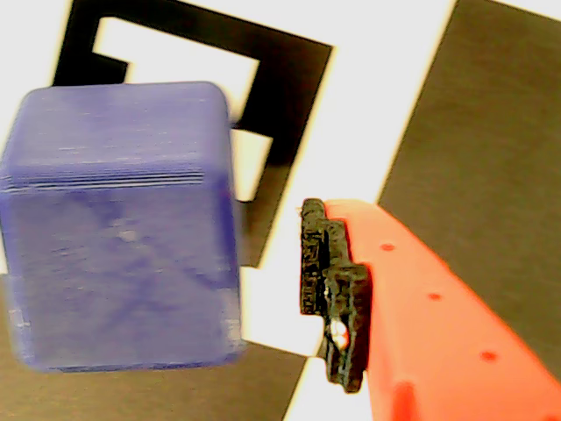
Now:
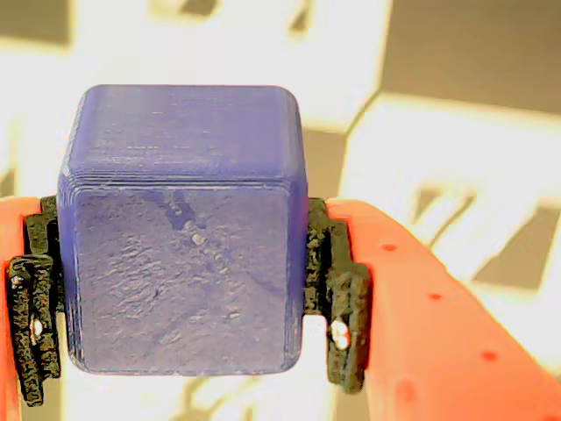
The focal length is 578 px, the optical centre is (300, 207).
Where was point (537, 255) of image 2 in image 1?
out of view
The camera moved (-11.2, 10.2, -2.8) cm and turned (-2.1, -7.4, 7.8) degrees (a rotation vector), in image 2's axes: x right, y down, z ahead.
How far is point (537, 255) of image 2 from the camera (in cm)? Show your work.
Same point in image 1: out of view, so can't triangulate
Estimated depth ≈ 28.1 cm
